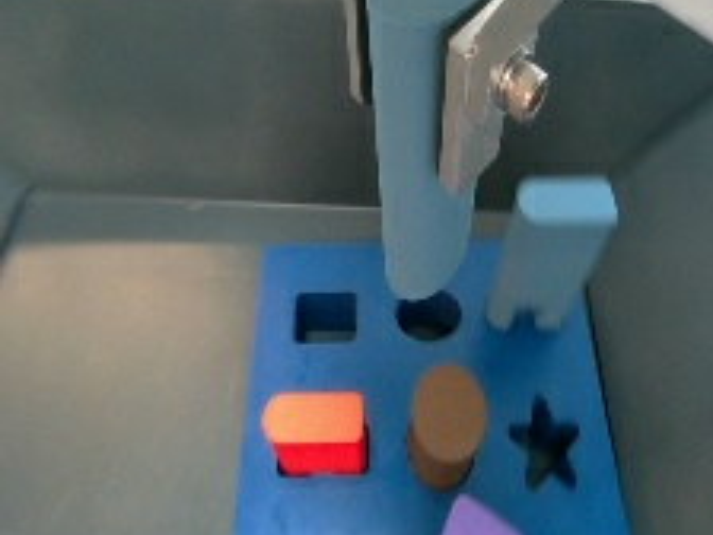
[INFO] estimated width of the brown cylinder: 39 mm.
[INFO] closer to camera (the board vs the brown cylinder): The brown cylinder.
